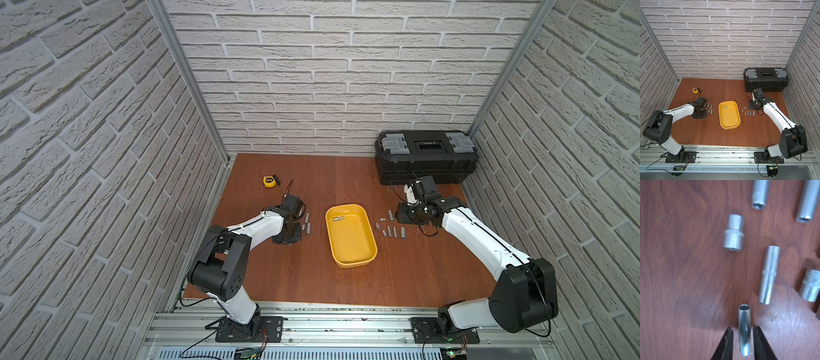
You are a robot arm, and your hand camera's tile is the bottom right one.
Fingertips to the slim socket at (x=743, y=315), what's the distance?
1.3 cm
